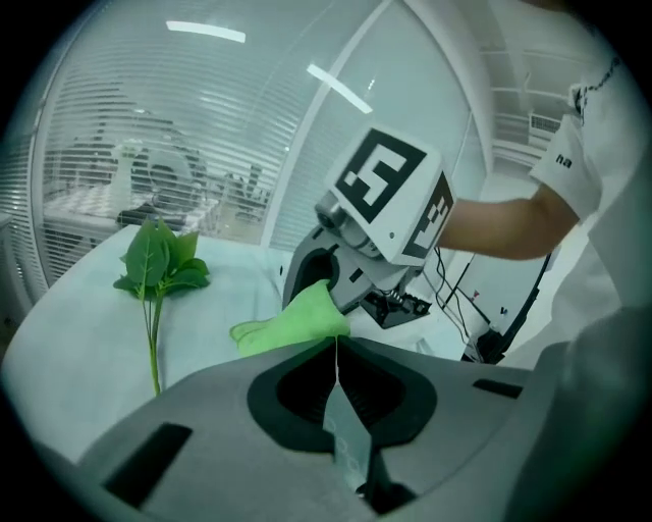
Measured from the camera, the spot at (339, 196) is 4.2 in away.
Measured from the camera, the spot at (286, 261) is 12.1 in away.
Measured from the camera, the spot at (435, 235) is 3.9 in away.
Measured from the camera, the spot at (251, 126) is 13.7 in away.
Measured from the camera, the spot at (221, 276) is 11.5 in away.
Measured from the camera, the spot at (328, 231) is 5.8 in away.
